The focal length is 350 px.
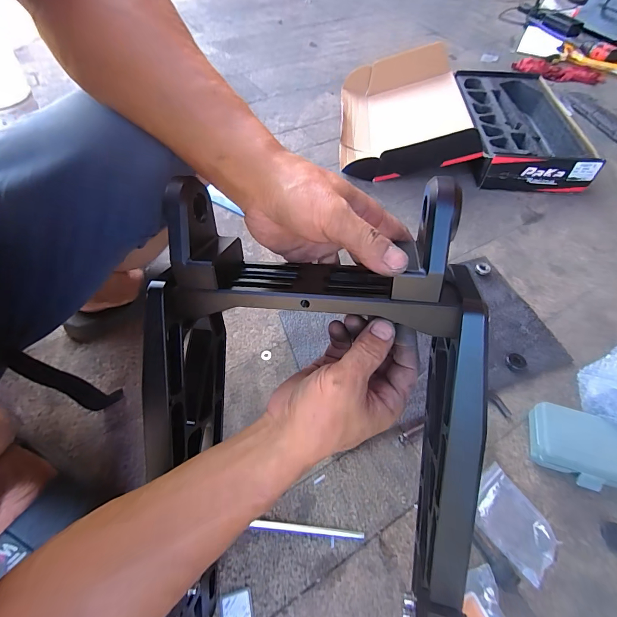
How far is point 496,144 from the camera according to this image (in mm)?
812

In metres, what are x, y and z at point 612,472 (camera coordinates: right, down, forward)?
(0.388, 0.208, 0.432)

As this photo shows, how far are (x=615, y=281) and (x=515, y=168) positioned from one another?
1.035 ft

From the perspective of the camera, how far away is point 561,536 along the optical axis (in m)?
0.433

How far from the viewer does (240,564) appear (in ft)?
1.368

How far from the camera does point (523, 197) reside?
80.8cm

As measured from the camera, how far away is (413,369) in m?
0.251

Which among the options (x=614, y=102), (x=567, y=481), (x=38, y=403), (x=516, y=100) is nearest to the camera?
(x=567, y=481)

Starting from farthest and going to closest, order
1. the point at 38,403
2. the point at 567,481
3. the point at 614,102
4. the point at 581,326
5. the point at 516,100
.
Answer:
1. the point at 614,102
2. the point at 516,100
3. the point at 581,326
4. the point at 38,403
5. the point at 567,481

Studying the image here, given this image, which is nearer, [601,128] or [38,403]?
[38,403]

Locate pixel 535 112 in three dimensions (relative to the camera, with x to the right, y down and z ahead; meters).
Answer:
(0.605, -0.520, 0.908)

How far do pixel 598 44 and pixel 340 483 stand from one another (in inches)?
67.62

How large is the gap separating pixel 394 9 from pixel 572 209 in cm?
139.1

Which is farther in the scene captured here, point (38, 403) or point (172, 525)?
point (38, 403)

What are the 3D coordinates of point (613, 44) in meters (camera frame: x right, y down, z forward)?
(1.085, -0.936, 1.206)

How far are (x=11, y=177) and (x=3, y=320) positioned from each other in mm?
157

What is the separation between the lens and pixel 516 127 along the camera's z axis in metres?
0.857

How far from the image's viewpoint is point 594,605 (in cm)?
39.6

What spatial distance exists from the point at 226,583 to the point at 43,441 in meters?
0.313

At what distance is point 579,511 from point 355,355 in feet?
1.488

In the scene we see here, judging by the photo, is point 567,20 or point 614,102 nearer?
point 614,102

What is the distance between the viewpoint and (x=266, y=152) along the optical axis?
0.732ft

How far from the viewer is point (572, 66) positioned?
3.881 ft
